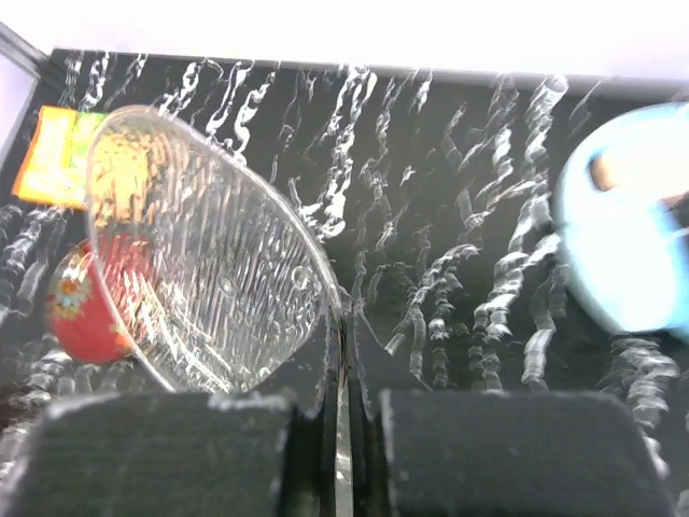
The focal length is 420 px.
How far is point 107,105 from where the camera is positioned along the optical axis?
59.2cm

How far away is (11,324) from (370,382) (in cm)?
63.2

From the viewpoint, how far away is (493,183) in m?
0.432

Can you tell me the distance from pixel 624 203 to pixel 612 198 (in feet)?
0.038

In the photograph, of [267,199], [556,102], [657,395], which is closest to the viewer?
[267,199]

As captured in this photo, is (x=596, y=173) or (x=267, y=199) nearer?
(x=267, y=199)

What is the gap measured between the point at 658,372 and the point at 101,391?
1.854ft

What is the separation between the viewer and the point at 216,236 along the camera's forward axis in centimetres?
18.0

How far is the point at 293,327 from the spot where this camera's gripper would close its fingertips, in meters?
0.032

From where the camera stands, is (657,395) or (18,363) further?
(18,363)

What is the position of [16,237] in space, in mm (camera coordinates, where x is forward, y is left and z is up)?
(570, 454, 35)

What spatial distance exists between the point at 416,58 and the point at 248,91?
0.705ft

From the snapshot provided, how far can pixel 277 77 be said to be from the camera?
53.3 centimetres

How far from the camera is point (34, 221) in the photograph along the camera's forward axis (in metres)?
0.570

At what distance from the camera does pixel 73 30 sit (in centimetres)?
59.8

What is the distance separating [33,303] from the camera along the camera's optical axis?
535mm

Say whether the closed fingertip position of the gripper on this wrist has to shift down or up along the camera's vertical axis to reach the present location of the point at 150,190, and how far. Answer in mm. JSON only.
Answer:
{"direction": "up", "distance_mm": 52}

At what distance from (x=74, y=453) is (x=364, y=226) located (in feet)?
1.403

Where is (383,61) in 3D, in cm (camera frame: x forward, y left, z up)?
(49.7, -4.2, 23.8)

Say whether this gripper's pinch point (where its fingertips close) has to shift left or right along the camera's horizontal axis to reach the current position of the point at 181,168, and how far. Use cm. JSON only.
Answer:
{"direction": "left", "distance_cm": 6.7}

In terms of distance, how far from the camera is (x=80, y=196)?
532mm

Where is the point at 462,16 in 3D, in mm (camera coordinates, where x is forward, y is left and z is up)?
(406, -110, 239)

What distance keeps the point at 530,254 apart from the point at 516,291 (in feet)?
0.127

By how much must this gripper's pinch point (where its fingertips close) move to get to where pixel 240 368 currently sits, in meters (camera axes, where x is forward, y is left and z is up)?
(0.047, 0.049, -0.030)

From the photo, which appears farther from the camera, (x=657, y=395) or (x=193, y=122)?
(x=193, y=122)

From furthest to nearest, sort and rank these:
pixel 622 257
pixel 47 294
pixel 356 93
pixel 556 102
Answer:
pixel 47 294 → pixel 356 93 → pixel 556 102 → pixel 622 257

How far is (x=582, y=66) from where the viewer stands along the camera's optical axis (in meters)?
0.427
